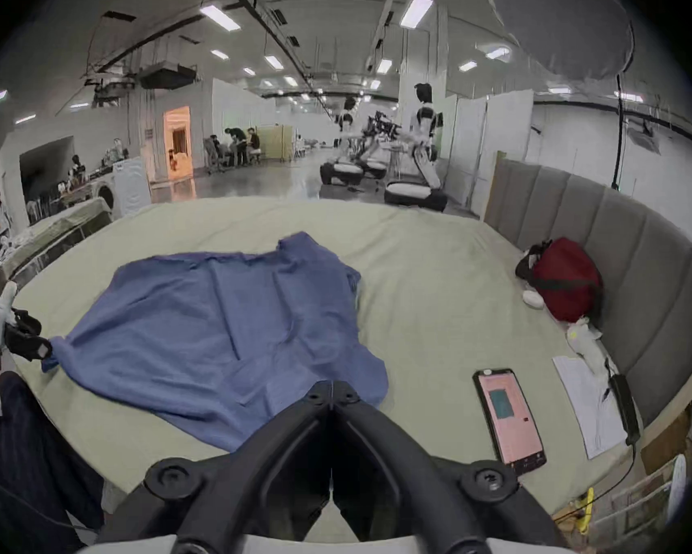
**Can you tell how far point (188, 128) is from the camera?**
4.952 meters.

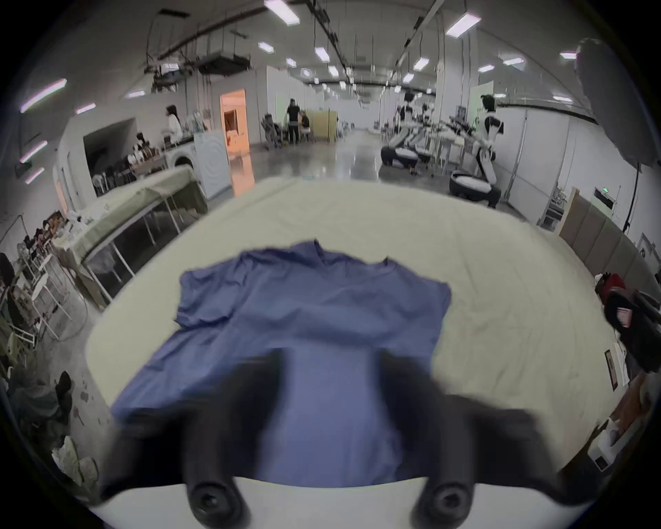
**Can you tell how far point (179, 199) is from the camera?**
1.433 meters.

